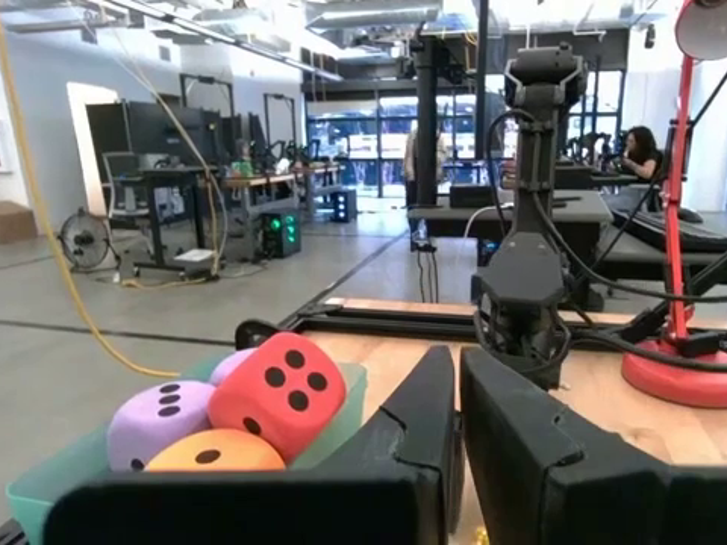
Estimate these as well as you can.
Q: is the spot at (17, 429) more distant from the lens than the spot at (58, 202)
(A) Yes
(B) No
A: (B) No
Q: Which of the spot at (34, 394) and the spot at (26, 26) is the camera farther from?
(A) the spot at (26, 26)
(B) the spot at (34, 394)
A: (A) the spot at (26, 26)
Q: From the camera's point of view, is the spot at (361, 173) more than 40 feet away?
(A) Yes
(B) No
A: (B) No
Q: Where along the depth axis is the spot at (564, 479), counting from the camera?
(A) 0.2 feet
(B) 0.1 feet
A: (A) 0.2 feet
Q: How far is the spot at (81, 407) from where the picture was taken?
(A) 7.3 feet
(B) 5.2 feet
A: (A) 7.3 feet
